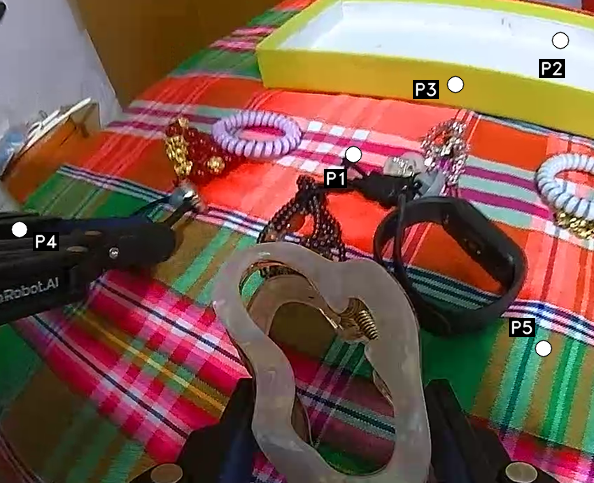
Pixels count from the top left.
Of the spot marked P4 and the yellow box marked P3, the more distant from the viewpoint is the yellow box marked P3.
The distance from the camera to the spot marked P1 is 23.7 centimeters.
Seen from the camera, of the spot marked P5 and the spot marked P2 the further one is the spot marked P2.
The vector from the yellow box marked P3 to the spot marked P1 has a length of 7.8 centimeters.
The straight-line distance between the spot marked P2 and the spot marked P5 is 29.4 centimeters.
